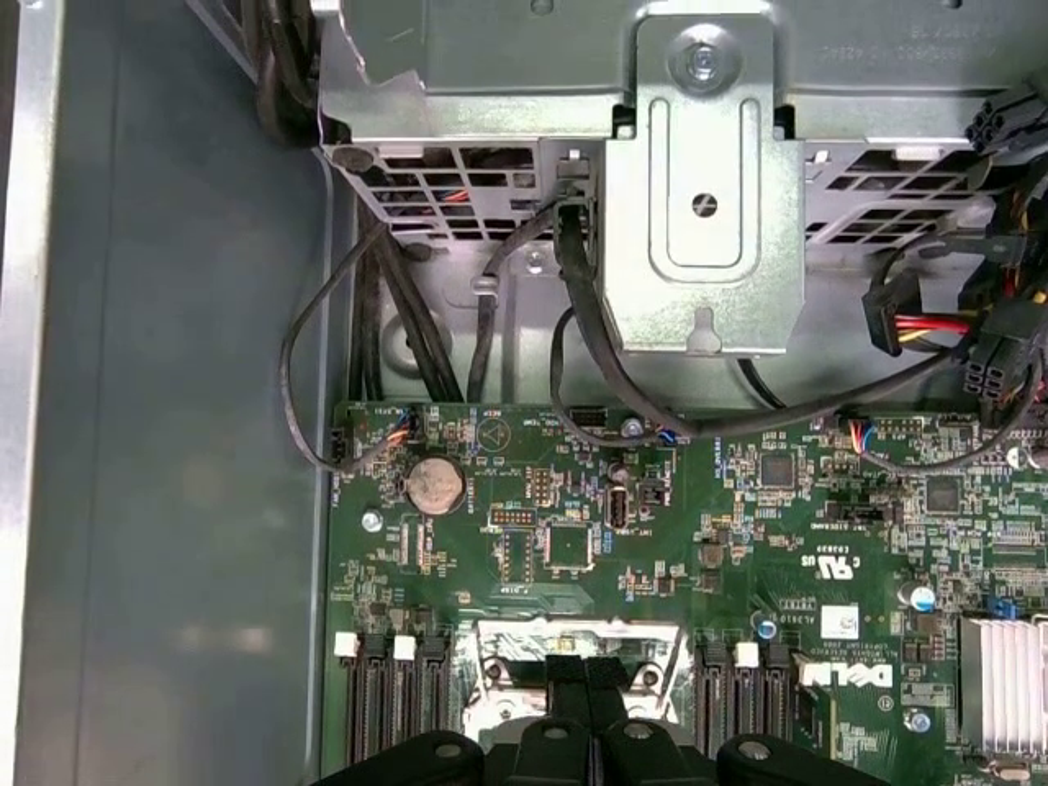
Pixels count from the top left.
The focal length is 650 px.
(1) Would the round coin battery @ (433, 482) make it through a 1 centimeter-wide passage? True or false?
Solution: false
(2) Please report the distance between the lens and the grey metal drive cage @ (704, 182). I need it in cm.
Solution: 15.6
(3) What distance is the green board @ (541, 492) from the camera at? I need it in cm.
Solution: 23.6
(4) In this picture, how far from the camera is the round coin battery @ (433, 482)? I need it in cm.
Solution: 23.2
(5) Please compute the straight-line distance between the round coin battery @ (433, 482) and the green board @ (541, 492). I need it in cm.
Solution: 3.9
